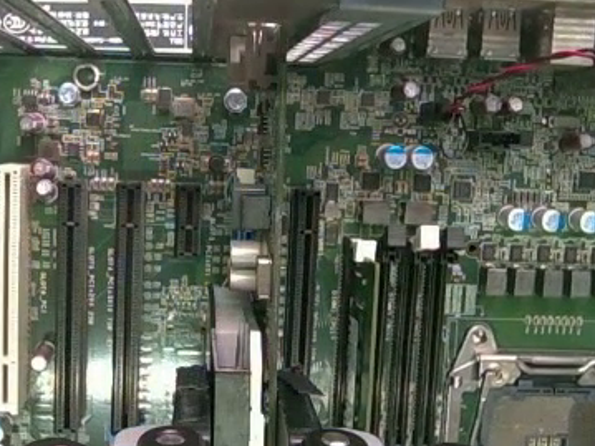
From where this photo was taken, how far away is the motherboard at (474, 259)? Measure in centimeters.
24.9 cm.
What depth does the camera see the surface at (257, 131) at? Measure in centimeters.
About 23.1 cm from the camera.
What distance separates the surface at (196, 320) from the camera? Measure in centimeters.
It's 23.6 cm away.
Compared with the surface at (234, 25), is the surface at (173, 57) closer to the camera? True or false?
False.
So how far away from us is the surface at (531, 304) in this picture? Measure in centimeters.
I'd say 25.5 cm.
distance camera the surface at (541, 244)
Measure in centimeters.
Approximately 25.1 cm.
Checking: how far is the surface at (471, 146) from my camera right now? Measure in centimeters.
Looks like 24.2 cm.
